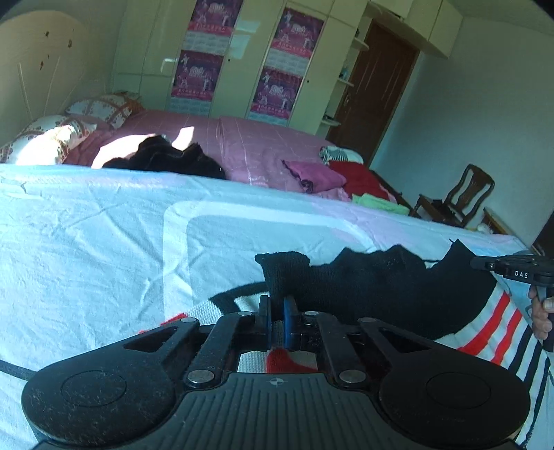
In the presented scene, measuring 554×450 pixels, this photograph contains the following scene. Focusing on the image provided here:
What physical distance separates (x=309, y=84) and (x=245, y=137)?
1304mm

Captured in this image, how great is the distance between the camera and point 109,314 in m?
0.14

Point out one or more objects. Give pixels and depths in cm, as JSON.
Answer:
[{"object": "wooden chair", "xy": [461, 197], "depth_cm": 206.0}, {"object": "bedsheet", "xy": [87, 242], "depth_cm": 16.9}, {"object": "sweater", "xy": [381, 294], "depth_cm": 20.9}]

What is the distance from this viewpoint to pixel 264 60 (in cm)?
184.6

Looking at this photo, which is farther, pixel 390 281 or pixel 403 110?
pixel 403 110

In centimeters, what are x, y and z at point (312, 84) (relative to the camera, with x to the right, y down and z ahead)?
(31.2, -146.4, 209.7)

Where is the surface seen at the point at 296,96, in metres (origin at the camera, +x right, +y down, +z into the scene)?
(0.169, -1.350, 2.144)

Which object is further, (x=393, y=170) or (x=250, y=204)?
(x=393, y=170)

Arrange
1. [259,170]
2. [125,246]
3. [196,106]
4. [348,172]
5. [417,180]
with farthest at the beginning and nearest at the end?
[417,180] → [196,106] → [348,172] → [259,170] → [125,246]

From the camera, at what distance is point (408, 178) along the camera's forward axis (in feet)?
9.41

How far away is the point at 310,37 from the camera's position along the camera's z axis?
5.795 ft

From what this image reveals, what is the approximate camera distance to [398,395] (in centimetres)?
5.0

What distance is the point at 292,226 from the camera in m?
0.27

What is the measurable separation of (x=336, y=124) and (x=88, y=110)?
2.38 meters

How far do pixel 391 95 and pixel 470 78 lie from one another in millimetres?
1134

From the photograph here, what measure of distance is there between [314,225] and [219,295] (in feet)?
0.50

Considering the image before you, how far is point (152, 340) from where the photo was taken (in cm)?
7.7

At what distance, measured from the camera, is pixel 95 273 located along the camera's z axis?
0.502 feet
